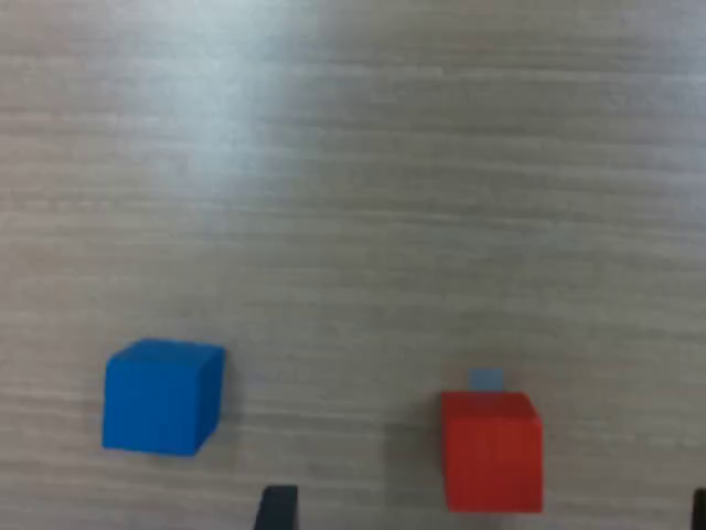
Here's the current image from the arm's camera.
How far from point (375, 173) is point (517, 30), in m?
About 0.057 meters.

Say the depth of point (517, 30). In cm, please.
About 19.3 centimeters.

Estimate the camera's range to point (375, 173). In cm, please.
About 19.9 centimeters.

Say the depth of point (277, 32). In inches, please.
About 7.8 inches.

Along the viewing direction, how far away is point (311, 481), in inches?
About 8.2 inches.

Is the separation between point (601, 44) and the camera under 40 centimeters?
Yes.

